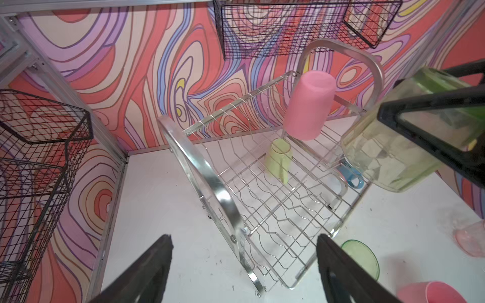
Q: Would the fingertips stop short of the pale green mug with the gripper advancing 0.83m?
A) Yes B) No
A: B
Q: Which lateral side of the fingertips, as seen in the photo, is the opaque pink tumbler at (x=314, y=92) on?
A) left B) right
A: B
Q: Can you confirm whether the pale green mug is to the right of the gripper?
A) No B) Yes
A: B
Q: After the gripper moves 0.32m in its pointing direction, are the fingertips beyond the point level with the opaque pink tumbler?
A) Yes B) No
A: A
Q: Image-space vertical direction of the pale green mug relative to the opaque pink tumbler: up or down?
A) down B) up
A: A
